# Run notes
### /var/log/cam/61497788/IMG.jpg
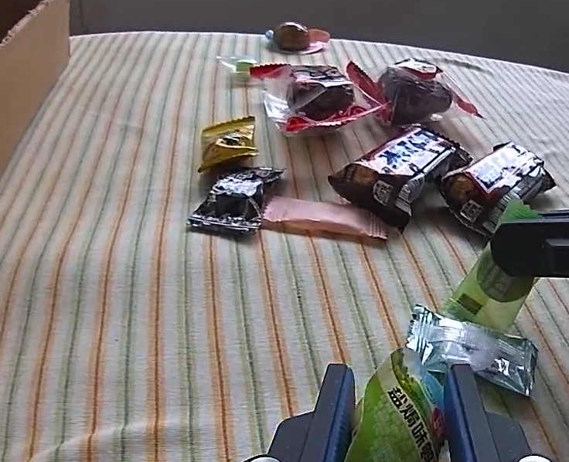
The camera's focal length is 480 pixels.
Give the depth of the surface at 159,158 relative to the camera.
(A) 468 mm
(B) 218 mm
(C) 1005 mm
(B) 218 mm
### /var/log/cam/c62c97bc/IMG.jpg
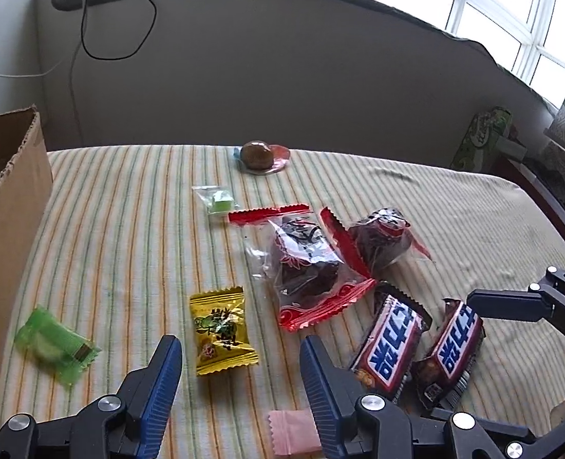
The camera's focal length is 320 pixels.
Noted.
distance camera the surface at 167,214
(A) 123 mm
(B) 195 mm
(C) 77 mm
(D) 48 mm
(B) 195 mm
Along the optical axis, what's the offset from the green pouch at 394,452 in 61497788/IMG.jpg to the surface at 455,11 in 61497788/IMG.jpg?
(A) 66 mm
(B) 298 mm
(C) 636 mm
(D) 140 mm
(C) 636 mm
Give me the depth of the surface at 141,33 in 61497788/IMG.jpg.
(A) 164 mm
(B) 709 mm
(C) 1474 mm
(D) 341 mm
(D) 341 mm
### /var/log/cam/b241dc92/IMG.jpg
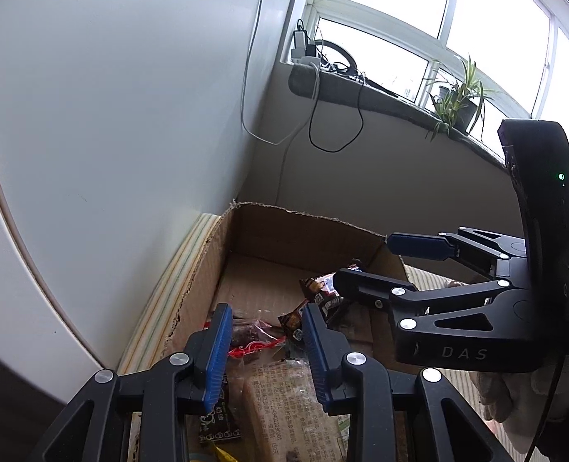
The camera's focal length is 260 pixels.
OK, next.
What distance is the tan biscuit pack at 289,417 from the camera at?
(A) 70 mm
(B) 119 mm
(B) 119 mm
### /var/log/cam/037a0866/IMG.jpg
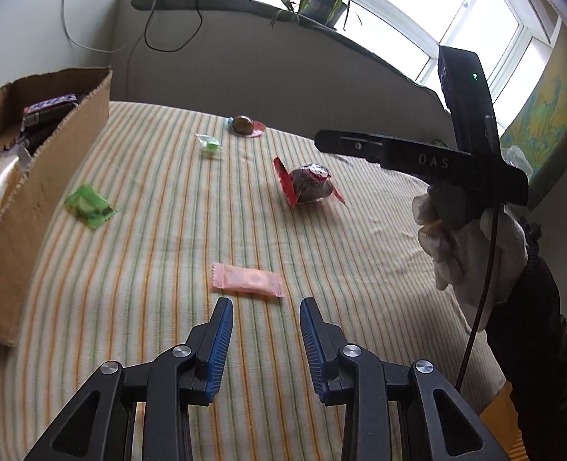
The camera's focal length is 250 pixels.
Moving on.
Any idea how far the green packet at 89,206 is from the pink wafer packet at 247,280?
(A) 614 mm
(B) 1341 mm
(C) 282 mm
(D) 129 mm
(D) 129 mm
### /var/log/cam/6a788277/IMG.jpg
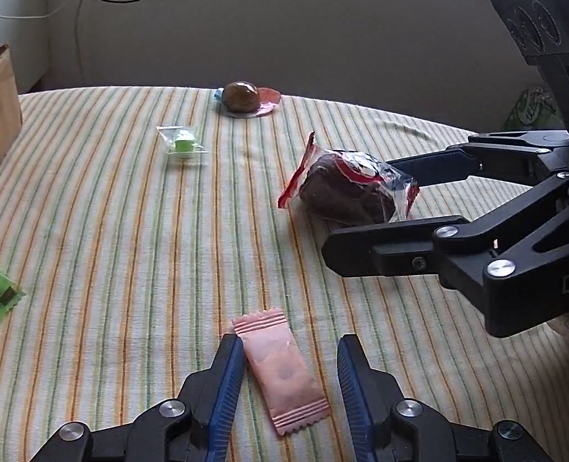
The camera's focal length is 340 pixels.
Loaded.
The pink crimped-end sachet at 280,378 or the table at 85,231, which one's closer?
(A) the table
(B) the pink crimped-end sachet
(B) the pink crimped-end sachet
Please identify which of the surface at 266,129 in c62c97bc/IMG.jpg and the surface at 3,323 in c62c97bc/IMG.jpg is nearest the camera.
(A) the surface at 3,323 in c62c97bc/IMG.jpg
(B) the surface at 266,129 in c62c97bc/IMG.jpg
(A) the surface at 3,323 in c62c97bc/IMG.jpg
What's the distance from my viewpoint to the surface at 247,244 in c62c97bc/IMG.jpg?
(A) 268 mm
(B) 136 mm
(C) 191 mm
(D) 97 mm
(C) 191 mm
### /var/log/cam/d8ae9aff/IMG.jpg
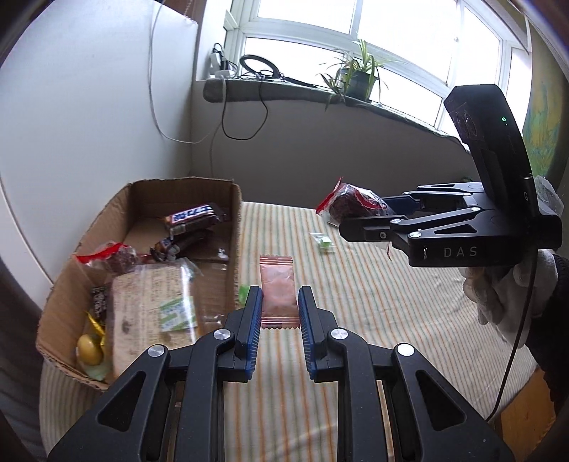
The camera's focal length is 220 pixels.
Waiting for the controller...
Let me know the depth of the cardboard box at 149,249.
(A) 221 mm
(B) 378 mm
(A) 221 mm
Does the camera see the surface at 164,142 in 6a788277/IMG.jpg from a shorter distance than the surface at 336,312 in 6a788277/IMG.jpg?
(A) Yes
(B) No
(B) No
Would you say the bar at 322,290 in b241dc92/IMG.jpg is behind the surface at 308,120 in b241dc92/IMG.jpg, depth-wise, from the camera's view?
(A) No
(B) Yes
(A) No
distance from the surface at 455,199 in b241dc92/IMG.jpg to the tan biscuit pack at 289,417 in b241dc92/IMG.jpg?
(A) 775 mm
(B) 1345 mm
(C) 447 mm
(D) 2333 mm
(A) 775 mm
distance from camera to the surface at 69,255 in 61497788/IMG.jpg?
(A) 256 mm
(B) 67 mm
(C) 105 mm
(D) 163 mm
(D) 163 mm
